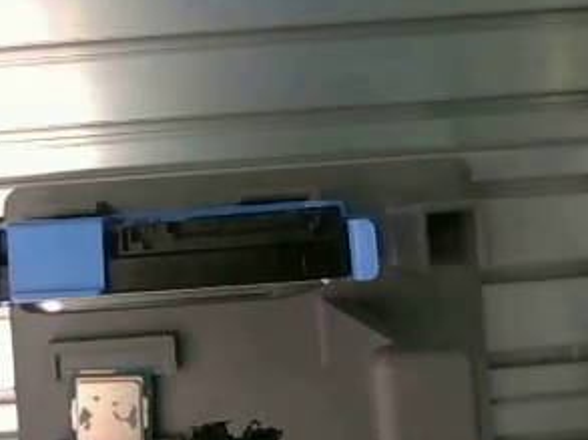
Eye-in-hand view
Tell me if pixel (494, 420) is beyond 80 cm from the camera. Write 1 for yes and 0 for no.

0

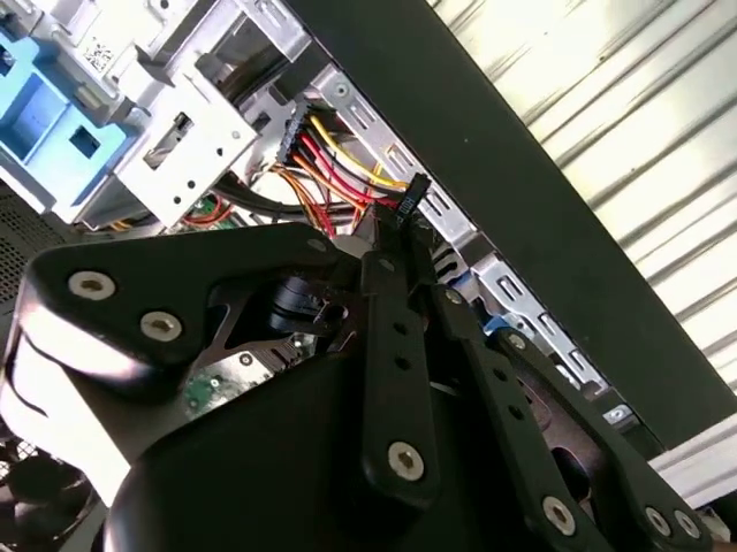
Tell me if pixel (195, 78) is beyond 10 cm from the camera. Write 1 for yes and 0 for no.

1

